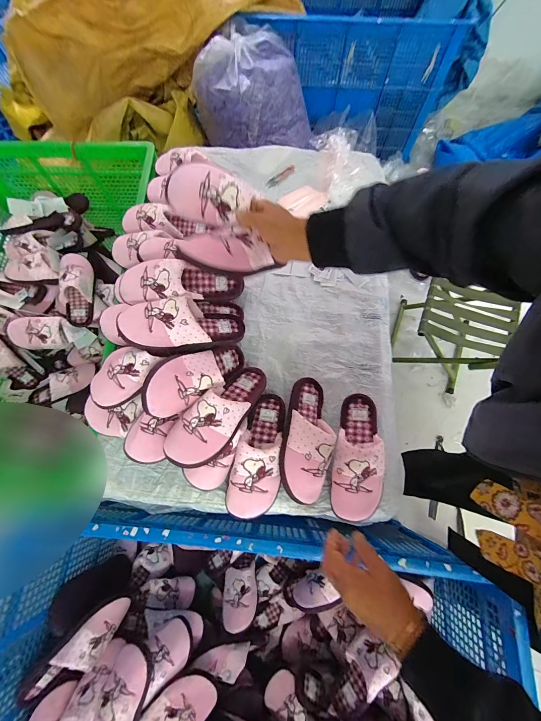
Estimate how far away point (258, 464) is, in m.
0.55
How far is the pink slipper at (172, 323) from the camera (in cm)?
57.5
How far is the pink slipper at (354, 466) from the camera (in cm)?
57.7
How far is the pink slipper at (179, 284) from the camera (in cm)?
59.9
